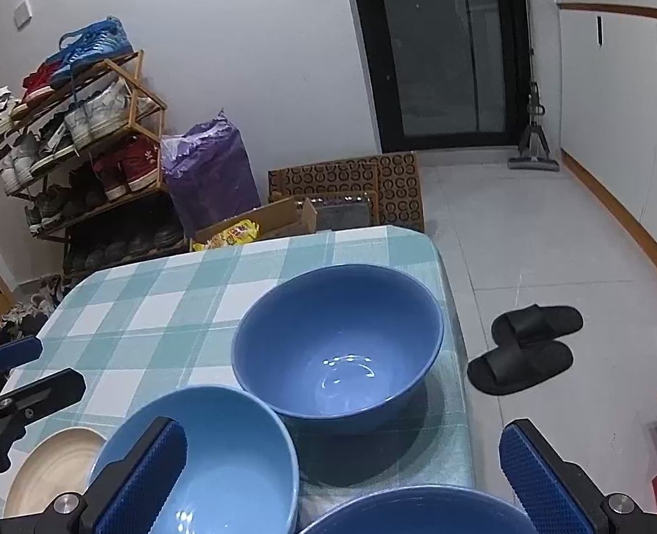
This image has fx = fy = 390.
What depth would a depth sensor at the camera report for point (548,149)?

65.5 inches

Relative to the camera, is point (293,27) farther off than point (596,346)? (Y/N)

Y

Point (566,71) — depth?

55.1 inches

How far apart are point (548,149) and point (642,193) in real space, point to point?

29.0 inches

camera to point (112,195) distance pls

42.8 inches

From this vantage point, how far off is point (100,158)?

39.5 inches

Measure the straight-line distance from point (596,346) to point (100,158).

59.6 inches

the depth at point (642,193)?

39.6 inches

